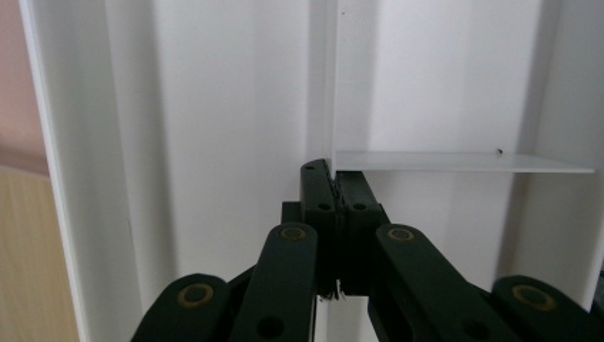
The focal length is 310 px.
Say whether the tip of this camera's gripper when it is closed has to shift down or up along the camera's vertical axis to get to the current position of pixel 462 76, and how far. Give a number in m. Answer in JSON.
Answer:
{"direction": "up", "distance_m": 0.053}

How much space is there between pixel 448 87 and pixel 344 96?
2.07 inches

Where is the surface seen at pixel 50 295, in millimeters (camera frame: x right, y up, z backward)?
(-278, -139, -340)

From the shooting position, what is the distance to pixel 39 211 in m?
0.313

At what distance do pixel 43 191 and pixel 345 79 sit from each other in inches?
12.94

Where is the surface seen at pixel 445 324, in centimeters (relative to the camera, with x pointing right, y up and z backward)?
(2.4, -2.5, -5.0)

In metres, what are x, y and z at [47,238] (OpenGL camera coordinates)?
(-0.265, -0.072, -0.321)

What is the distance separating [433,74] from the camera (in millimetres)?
148

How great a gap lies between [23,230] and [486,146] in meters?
0.426

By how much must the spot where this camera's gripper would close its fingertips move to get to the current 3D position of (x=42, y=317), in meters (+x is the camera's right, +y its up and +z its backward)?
(-0.305, -0.161, -0.237)

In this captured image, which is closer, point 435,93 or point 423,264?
point 423,264

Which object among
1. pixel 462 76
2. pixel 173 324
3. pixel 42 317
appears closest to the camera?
pixel 173 324

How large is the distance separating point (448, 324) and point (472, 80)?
13.6 cm

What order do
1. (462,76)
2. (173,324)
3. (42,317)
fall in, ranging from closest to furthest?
(173,324) < (462,76) < (42,317)

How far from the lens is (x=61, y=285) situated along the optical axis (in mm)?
335

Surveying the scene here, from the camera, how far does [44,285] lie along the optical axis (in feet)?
1.107

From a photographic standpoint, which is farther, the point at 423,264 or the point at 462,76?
the point at 462,76

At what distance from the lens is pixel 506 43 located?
0.146m

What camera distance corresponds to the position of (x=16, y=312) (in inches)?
13.84

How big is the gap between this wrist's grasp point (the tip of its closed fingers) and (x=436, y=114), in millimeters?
79

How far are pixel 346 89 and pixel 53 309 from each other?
410mm

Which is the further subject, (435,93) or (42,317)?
(42,317)

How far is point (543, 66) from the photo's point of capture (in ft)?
0.489

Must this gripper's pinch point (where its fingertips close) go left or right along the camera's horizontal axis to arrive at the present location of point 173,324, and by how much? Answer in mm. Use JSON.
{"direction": "left", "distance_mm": 32}

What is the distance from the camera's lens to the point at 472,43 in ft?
0.478

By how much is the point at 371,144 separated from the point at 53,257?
1.184 feet

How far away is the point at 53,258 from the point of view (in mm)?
326
